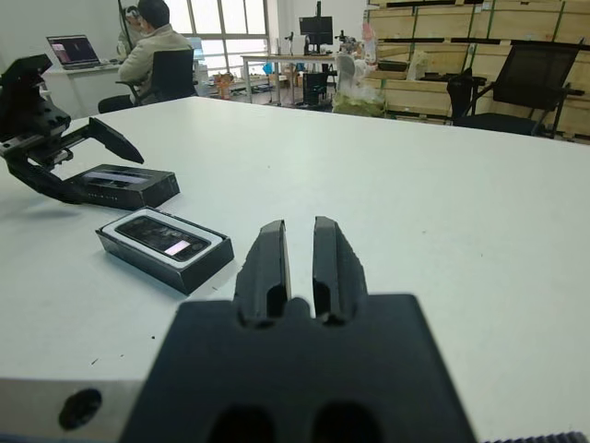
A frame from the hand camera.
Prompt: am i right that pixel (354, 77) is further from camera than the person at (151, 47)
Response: Yes.

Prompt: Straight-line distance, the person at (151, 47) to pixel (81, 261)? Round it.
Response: About 8 ft.

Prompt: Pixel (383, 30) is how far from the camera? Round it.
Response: About 8 ft.

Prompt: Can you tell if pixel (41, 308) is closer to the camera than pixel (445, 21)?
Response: Yes.

